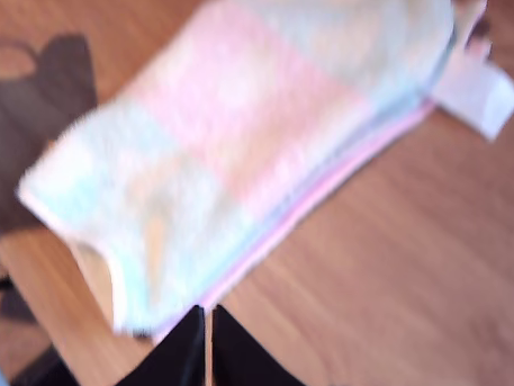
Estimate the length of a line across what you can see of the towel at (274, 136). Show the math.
Actual size ≈ 12.4 cm
Opposite edges: (180, 31), (326, 195)
Size in pixels = √((326 - 180)² + (195 - 31)²) = 220 px
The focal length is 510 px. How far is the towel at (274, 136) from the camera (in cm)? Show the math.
Distance = focal length · actual size / size in pixels = 510 · 12.4 / 220 = 28.7 cm
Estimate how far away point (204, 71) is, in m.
0.277
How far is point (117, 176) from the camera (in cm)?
27.0
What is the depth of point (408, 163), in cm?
25.6
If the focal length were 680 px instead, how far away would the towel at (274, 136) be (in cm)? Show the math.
Distance = focal length · actual size / size in pixels = 680 · 12.4 / 220 = 38.3 cm
